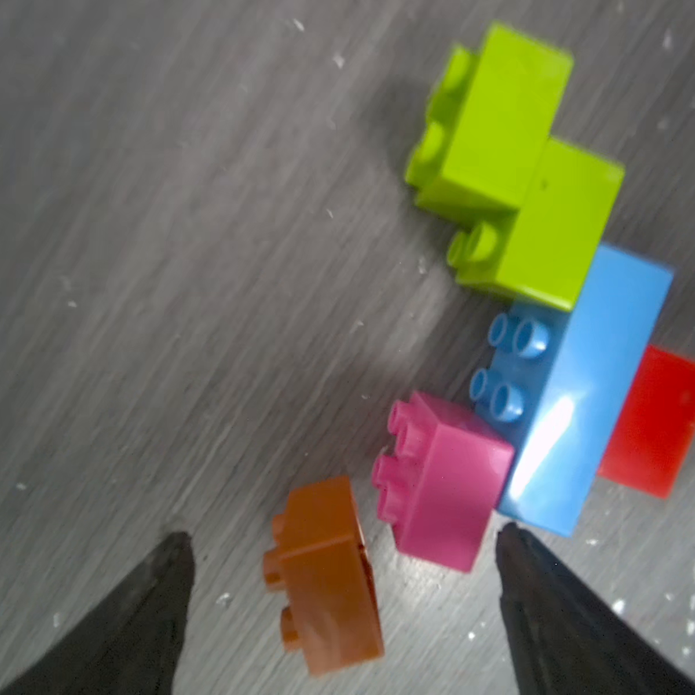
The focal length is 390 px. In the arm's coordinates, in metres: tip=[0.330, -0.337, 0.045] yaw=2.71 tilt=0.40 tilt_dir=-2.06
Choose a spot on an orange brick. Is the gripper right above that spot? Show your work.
Orange brick: at (325, 577)
Spot straight below the gripper: (338, 556)
Gap right in the image ≈ -0.003 m
Gap up in the image ≈ -0.001 m
Image right, in the arm's axes = (cos(yaw), sin(yaw)) = (cos(2.71), sin(2.71)) = (-0.908, 0.418)
Image up, in the arm's axes = (-sin(yaw), cos(yaw)) = (-0.418, -0.908)
Move = gap right × image right + gap up × image up = -0.003 × (-0.908, 0.418) + (-0.001) × (-0.418, -0.908) = (0.003, 0.000) m
Goal = tip + move = (0.330, -0.337) + (0.003, 0.000) = (0.333, -0.337) m
Length of the move = √(0.003² + 0.000²) = 0.003 m
Lined up (within 0.02 m)? 0.003 < 0.02, so yes
